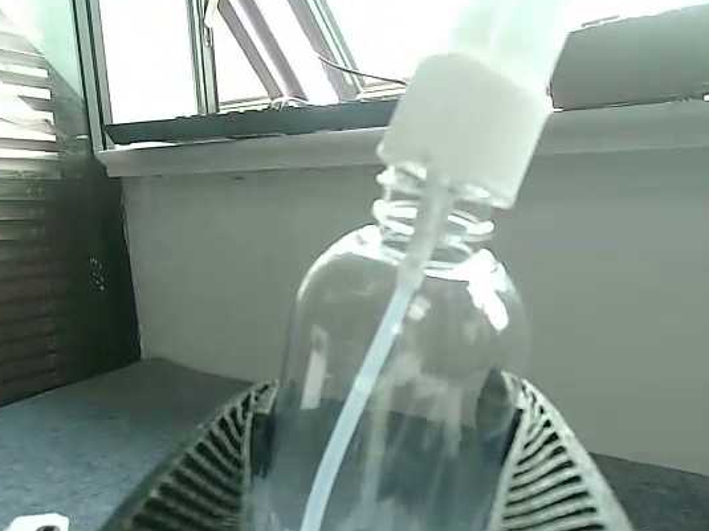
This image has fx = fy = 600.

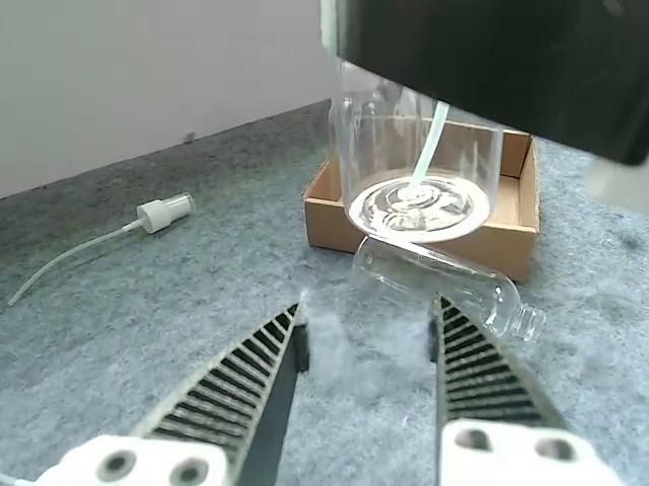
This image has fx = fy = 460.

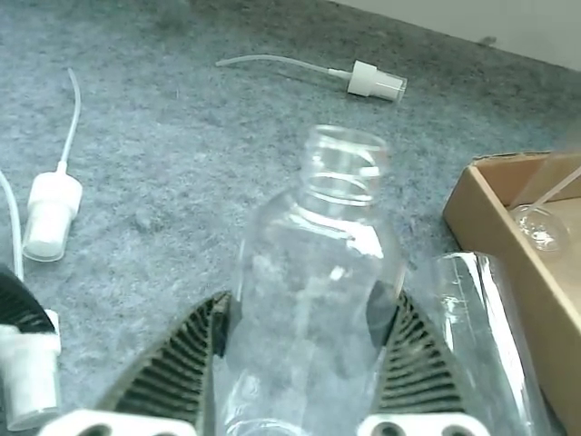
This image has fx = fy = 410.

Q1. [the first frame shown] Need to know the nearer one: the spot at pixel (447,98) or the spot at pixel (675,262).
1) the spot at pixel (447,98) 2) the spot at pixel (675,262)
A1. 1

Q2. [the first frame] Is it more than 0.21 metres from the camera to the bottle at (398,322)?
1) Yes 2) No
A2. 2

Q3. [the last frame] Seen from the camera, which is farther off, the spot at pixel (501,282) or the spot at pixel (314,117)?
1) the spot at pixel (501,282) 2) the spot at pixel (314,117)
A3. 2

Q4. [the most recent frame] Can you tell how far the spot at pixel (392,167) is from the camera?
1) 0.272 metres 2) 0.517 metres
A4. 1

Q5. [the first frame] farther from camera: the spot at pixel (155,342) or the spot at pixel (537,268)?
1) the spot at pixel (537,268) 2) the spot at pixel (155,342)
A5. 2

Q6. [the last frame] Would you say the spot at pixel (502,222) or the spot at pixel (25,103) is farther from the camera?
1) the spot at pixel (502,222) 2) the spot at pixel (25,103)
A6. 2

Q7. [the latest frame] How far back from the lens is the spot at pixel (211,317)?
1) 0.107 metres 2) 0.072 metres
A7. 1

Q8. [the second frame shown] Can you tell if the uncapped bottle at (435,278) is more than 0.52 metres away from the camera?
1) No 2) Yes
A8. 1

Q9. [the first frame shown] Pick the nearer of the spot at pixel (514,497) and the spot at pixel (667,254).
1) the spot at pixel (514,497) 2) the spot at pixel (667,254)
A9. 1

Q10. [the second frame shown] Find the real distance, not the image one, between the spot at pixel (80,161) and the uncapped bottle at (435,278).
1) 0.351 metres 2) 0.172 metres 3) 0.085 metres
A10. 1

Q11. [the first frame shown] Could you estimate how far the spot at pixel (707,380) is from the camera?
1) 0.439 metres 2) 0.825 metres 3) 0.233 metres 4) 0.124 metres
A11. 1

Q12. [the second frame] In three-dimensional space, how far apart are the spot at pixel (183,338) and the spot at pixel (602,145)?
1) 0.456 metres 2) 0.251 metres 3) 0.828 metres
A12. 2

